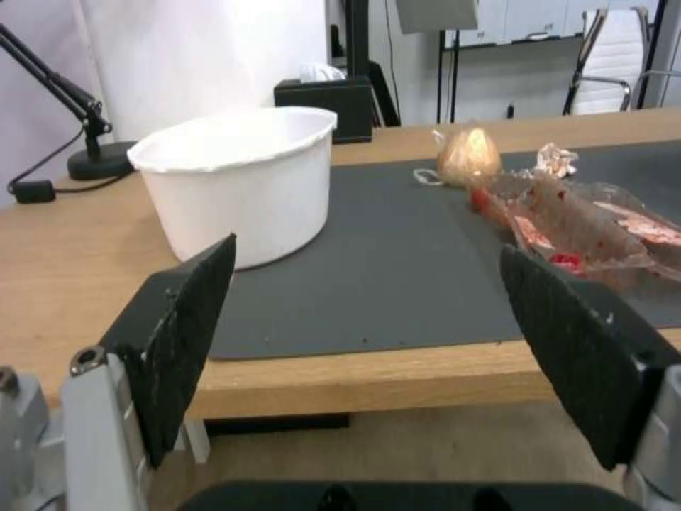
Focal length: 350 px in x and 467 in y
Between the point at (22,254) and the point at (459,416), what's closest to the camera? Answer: point at (22,254)
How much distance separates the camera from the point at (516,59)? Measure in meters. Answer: 2.8
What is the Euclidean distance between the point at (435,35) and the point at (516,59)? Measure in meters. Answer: 0.7
